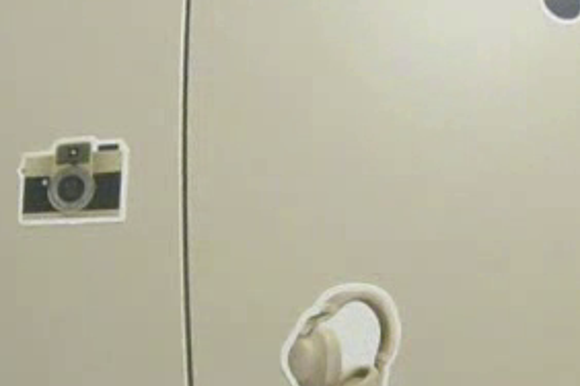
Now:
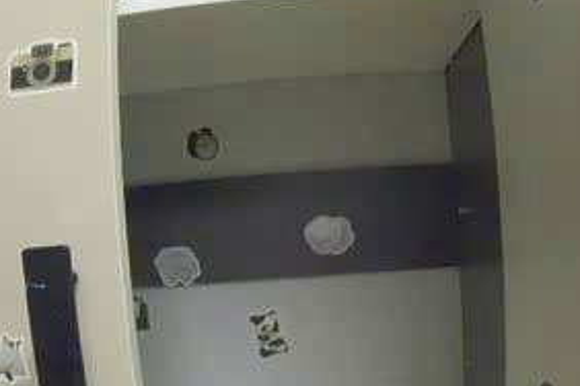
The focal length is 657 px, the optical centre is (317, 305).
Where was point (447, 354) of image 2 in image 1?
out of view
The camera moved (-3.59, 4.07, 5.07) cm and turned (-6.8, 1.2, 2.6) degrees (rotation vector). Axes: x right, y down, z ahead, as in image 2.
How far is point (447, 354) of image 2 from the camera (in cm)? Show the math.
In image 1: out of view, so can't triangulate
Depth by eye: about 68.8 cm
